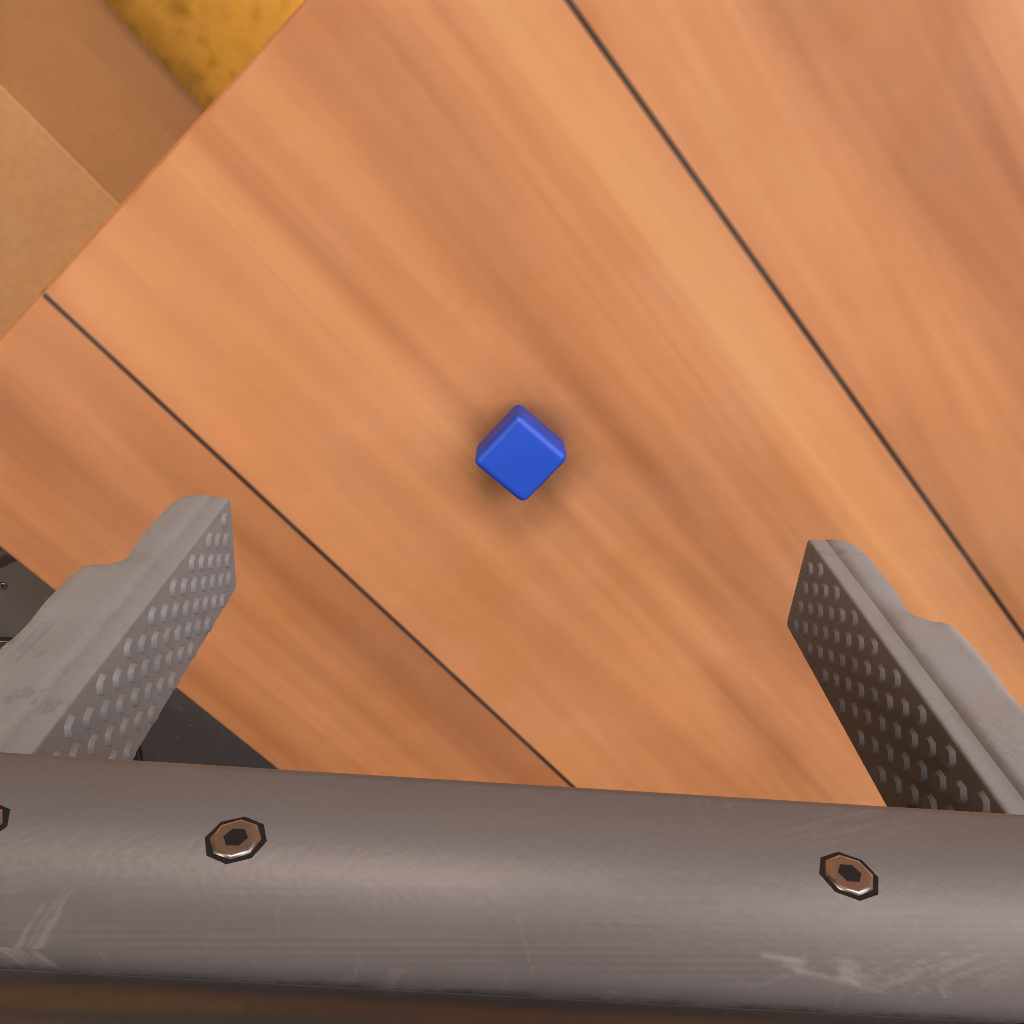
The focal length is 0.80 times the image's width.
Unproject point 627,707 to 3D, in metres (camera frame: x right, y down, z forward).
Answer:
(0.036, 0.062, 0.262)

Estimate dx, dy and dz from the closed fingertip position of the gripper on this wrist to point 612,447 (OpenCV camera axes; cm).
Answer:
(2.6, -2.7, 6.2)

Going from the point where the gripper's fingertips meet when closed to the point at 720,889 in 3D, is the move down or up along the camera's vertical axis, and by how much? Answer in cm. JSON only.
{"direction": "down", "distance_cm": 2.0}

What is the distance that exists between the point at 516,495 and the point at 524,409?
23 mm

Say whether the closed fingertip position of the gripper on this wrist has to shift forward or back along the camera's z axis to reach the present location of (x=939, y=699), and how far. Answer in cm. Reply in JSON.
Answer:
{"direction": "back", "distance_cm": 4.8}

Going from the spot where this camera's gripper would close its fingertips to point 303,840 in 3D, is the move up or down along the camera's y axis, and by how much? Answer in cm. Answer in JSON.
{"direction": "down", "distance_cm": 1.7}

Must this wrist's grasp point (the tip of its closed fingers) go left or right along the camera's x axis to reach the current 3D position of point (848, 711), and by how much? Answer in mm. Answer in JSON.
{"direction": "right", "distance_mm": 54}

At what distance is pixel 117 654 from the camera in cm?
11.3

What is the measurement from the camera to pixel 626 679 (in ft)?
0.84

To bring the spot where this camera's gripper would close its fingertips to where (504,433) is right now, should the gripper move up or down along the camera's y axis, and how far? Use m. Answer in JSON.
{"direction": "up", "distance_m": 0.030}

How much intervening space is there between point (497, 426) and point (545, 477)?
0.02 metres

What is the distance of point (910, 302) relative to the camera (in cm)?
20.9

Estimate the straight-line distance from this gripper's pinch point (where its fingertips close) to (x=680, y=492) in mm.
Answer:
83

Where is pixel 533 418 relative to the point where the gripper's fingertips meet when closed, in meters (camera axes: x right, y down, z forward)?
(0.004, -0.034, 0.053)

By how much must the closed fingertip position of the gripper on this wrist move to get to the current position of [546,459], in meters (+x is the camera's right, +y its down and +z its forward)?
(0.008, -0.024, 0.050)

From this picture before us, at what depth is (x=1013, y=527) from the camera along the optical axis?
0.23 metres

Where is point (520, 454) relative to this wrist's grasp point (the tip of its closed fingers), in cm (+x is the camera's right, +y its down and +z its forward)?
(0.1, -2.5, 5.0)

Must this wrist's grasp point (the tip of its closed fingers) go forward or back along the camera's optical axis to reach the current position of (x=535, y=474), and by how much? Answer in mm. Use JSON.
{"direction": "forward", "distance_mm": 52}

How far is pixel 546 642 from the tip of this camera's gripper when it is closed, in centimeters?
9.3

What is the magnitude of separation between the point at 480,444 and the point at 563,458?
23 mm
